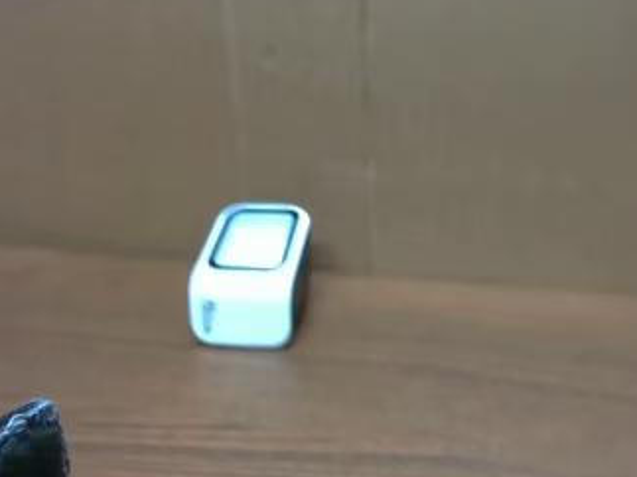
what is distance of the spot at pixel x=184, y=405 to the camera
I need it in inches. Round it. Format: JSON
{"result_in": 20}
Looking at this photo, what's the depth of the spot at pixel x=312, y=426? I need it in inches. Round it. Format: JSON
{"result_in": 18}
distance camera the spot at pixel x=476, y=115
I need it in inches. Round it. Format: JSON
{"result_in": 23}
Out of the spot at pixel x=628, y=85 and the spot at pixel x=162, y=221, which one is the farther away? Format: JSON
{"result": "spot at pixel x=162, y=221"}
